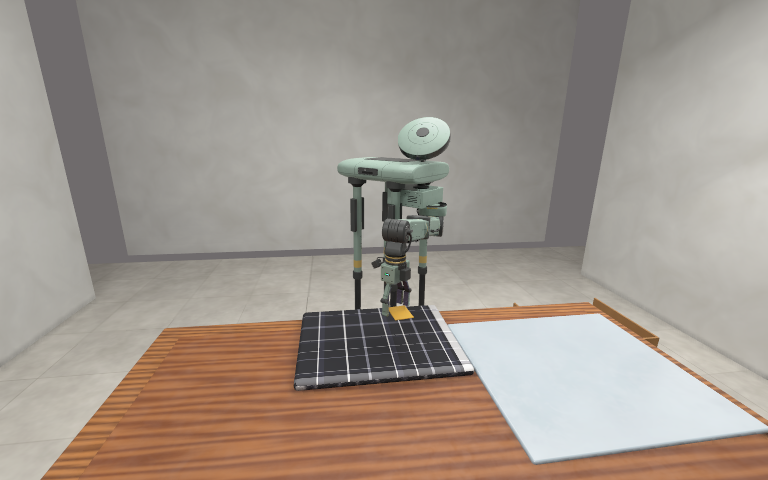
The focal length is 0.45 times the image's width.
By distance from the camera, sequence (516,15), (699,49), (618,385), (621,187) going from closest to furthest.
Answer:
(618,385) → (699,49) → (621,187) → (516,15)

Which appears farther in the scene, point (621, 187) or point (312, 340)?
point (621, 187)

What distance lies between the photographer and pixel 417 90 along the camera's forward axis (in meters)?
4.09

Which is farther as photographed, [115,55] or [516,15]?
[516,15]

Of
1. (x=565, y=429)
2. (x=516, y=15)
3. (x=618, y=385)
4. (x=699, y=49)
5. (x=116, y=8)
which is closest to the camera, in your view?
(x=565, y=429)

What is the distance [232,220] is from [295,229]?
0.72 meters

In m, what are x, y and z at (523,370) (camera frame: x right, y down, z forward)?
(0.396, 0.371, 1.021)

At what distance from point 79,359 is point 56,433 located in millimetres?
679

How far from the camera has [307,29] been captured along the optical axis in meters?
3.75

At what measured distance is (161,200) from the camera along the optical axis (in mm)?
4025

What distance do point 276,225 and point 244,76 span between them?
1.64 m

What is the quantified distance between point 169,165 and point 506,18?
4.07m

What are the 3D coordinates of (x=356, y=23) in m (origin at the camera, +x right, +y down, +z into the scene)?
(-0.291, -2.294, 3.807)

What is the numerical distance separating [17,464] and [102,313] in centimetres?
148.0

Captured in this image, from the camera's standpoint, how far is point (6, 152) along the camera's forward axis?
89.78 inches

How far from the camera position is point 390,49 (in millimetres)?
3928

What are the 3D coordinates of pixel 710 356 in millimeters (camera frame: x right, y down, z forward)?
(2177, 777, 2395)

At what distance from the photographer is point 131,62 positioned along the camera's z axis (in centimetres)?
360.9

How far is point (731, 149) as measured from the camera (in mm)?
2324

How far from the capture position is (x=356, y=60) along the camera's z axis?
153.91 inches

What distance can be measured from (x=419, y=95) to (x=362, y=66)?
710 millimetres

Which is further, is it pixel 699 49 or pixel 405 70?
pixel 405 70

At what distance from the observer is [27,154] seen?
243.9cm
